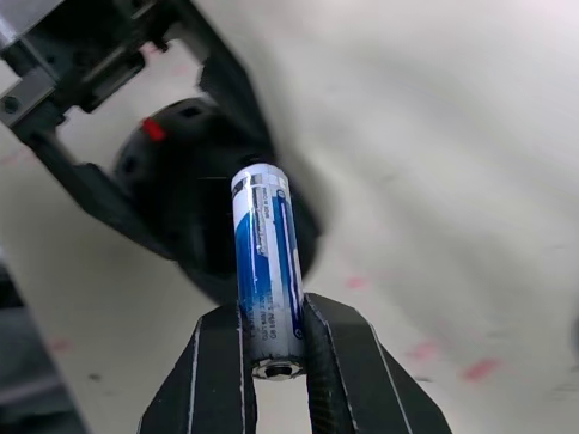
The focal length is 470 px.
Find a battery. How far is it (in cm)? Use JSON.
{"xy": [269, 286], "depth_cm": 9.8}
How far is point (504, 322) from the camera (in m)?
0.17
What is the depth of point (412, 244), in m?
0.18
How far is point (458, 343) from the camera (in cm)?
17.0
